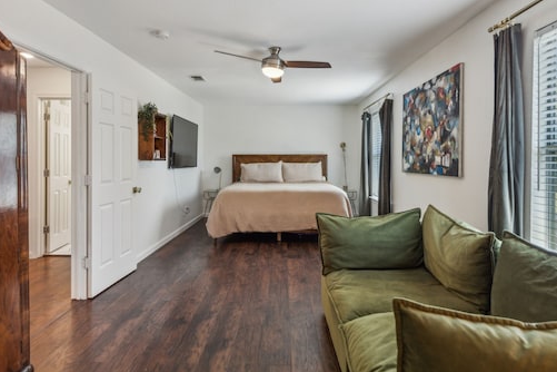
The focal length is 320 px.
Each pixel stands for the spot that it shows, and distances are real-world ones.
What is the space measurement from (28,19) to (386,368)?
291 centimetres

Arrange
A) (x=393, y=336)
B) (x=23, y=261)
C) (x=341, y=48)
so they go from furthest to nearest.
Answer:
(x=341, y=48) > (x=23, y=261) > (x=393, y=336)

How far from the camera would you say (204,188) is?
22.1ft

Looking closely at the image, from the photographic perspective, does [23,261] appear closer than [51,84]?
Yes

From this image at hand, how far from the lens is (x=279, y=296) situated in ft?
9.43

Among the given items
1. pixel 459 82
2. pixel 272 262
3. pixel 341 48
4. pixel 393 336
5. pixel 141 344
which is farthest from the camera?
pixel 272 262

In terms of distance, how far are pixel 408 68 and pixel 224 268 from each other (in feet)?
10.5

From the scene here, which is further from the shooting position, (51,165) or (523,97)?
(51,165)

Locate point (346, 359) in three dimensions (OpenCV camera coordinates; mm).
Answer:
(324, 822, 1584)

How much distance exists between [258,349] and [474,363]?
160 cm

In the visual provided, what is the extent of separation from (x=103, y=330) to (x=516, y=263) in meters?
2.55

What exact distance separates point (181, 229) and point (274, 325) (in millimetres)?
3339

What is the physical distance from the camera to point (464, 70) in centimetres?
265

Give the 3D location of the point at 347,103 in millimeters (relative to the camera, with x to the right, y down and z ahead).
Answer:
(1411, -1705, 6433)

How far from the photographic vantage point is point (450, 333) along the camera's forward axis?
0.77 meters

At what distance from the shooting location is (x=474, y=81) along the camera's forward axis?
251 cm

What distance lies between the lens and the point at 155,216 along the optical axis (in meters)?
4.31

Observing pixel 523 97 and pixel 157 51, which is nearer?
pixel 523 97

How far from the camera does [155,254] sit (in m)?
4.14

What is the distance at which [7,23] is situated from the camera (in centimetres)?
197

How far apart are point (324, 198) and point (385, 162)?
100 cm

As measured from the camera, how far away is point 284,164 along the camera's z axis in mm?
6433

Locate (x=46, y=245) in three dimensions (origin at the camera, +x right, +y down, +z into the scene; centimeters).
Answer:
(-291, 74, 408)
